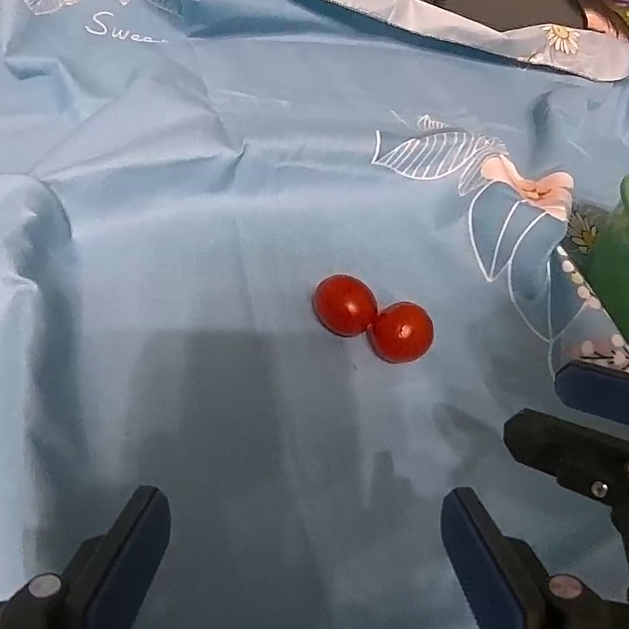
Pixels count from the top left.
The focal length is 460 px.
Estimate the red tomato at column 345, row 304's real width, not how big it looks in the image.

2.6 centimetres.

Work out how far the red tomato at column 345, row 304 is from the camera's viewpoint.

20.0 centimetres.

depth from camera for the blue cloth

15.3 centimetres.

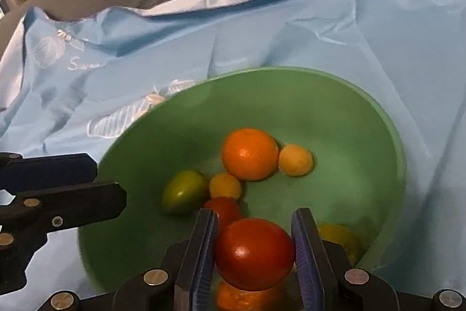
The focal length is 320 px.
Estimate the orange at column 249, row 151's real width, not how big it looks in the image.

4.6 centimetres.

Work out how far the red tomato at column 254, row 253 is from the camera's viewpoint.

10.3 centimetres.

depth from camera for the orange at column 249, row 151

25.1 centimetres.

